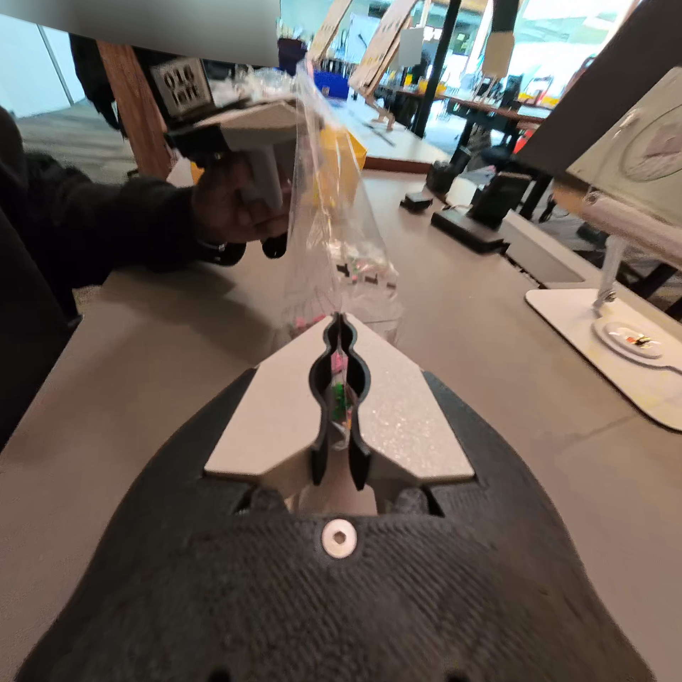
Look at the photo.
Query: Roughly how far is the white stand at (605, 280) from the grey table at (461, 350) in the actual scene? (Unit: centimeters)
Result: Around 23.6 cm.
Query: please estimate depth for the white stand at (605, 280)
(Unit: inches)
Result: Around 14.7 in.
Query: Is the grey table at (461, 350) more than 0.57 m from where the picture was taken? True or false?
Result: False.
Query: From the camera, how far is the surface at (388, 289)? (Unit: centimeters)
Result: Around 18.5 cm.
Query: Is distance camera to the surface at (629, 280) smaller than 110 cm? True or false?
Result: False.
